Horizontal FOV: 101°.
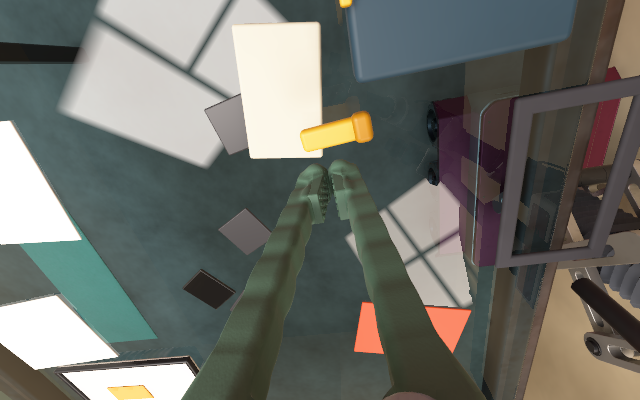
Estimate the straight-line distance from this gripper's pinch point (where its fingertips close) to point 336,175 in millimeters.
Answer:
18

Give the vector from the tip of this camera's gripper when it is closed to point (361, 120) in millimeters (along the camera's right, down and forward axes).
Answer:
(31, -59, 67)

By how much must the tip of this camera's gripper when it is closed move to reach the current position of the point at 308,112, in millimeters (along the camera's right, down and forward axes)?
(-20, -86, 127)

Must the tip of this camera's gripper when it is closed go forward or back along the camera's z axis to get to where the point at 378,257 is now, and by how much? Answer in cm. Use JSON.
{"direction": "back", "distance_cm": 8.7}

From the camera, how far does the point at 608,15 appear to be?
27.9cm

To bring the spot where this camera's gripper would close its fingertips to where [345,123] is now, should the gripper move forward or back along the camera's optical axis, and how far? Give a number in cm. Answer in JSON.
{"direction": "forward", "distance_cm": 7.3}

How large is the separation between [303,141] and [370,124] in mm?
65

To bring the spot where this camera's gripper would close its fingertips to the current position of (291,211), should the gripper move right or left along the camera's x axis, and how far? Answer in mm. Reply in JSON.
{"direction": "left", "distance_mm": 20}

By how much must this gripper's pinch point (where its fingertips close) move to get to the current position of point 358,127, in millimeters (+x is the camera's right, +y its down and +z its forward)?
(29, -54, 70)

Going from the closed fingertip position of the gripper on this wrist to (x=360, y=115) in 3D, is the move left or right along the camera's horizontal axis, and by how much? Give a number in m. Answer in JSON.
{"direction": "right", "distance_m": 0.030}

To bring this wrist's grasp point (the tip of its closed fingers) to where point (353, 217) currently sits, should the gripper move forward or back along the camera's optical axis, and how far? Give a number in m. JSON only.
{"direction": "back", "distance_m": 0.057}

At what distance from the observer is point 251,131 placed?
0.310m

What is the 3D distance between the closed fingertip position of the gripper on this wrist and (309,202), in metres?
0.039

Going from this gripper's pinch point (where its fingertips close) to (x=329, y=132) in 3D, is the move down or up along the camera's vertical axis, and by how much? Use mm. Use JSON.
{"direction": "up", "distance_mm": 51}

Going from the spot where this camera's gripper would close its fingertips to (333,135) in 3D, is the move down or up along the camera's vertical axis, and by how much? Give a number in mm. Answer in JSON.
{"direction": "up", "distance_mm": 49}

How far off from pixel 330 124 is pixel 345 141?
0.021m

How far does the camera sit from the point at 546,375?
4.933ft

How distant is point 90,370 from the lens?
546mm

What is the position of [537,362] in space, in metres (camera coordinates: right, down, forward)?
(1.285, 0.960, 1.571)

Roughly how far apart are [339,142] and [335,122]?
1.9 cm
